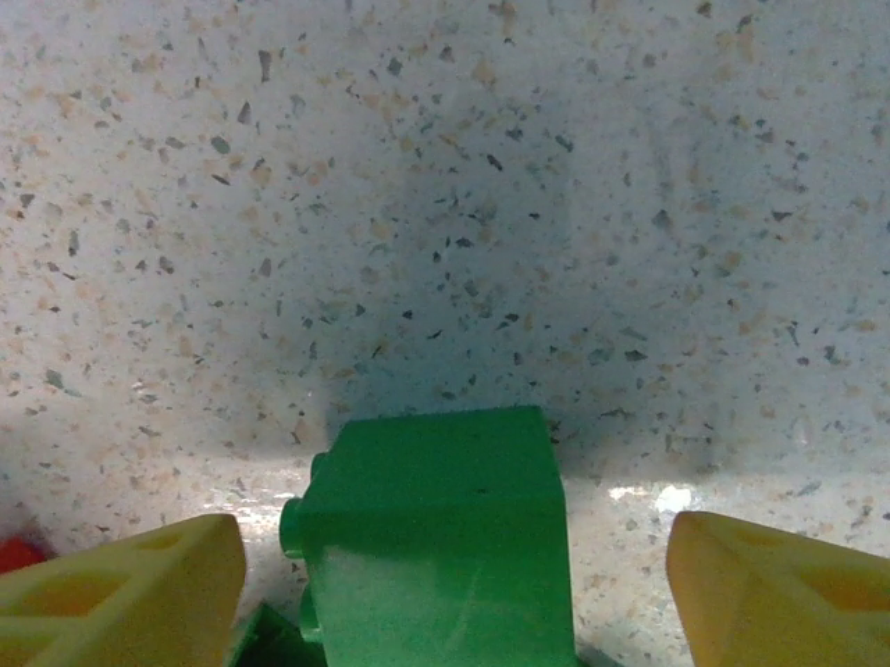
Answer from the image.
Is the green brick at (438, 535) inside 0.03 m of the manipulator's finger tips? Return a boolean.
True
